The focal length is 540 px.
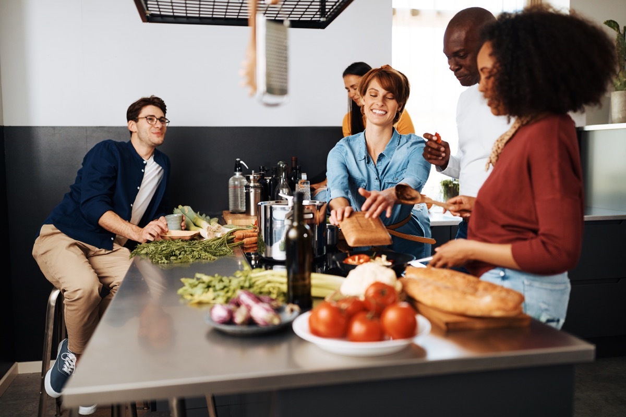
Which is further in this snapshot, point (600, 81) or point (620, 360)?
point (620, 360)

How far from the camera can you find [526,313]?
4.68 ft

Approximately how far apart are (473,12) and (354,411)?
5.90 feet

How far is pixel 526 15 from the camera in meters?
1.42

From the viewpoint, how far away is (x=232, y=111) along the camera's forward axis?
3883 mm

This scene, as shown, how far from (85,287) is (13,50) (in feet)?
5.79

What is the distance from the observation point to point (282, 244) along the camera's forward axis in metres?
2.01

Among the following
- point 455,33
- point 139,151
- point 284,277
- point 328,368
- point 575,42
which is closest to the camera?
point 328,368

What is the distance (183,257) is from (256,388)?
4.15ft

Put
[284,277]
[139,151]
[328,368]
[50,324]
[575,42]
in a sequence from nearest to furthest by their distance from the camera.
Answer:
1. [328,368]
2. [575,42]
3. [284,277]
4. [50,324]
5. [139,151]

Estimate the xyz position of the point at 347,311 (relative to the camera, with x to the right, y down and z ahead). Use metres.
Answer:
(0.08, 0.23, 1.20)

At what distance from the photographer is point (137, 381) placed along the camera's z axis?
40.3 inches

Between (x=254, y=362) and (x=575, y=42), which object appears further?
(x=575, y=42)

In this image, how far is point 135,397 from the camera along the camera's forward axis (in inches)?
39.6

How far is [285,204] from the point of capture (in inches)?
82.2

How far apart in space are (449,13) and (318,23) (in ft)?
9.12

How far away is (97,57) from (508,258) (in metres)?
3.18

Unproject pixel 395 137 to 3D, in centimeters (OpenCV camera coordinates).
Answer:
(39, -34, 256)

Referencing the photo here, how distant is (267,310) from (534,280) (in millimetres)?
706

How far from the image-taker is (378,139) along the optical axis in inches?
101

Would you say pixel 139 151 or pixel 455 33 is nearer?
pixel 455 33

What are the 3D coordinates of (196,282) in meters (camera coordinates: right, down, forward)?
(-0.36, 0.23, 1.65)

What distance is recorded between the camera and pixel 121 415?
2.31 meters
